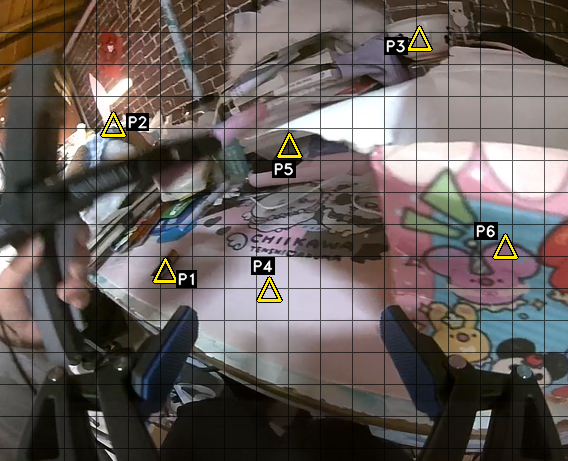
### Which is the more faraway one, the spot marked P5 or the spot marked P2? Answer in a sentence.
The spot marked P2 sits farther back.

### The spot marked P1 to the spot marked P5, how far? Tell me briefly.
Estimated: 25.7 cm.

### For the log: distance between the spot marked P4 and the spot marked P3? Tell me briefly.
Estimated: 37.2 cm.

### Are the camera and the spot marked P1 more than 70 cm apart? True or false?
False

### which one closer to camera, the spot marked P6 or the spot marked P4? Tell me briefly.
Closer: the spot marked P6

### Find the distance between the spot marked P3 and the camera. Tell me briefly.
Roughly 25.1 cm from the viewpoint.

